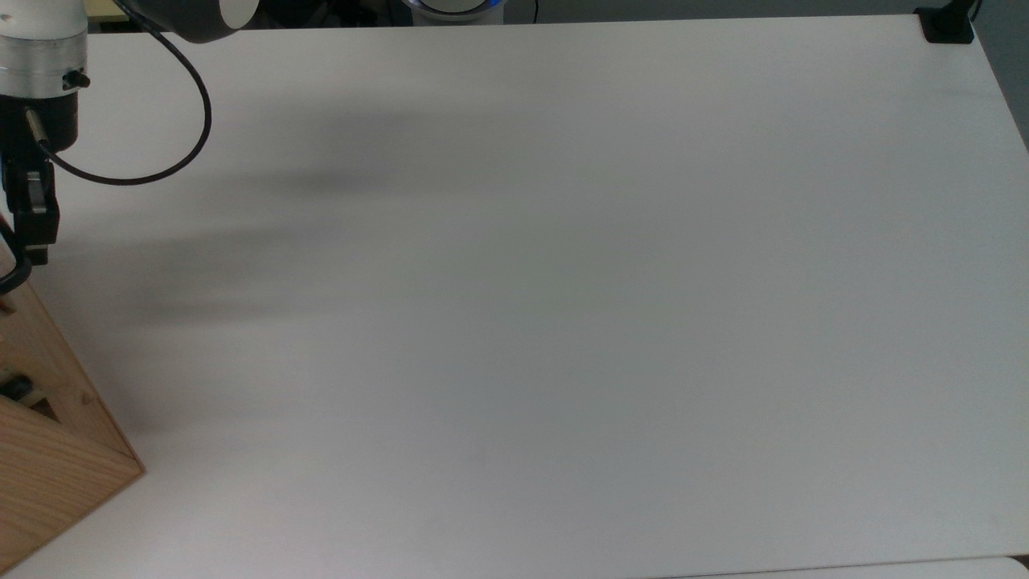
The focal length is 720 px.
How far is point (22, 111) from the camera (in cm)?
54.3
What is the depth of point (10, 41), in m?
0.500
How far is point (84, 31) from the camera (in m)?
0.543
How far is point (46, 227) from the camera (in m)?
0.593
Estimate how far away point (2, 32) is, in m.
0.496
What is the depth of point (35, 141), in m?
0.560
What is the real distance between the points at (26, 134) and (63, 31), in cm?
9.0
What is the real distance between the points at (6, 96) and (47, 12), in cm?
7.8
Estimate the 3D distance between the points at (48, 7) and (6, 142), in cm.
11.7
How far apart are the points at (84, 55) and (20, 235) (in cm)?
16.0
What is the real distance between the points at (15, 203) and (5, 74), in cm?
13.5
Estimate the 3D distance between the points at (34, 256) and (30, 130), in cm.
14.0
